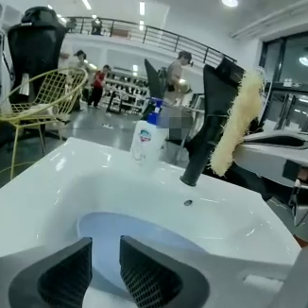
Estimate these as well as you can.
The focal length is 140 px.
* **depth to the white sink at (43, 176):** 19.9 centimetres
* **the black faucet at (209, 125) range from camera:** 34.9 centimetres
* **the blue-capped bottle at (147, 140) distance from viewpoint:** 31.8 centimetres
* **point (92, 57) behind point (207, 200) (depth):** 431.0 centimetres
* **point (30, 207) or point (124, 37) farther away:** Point (124, 37)
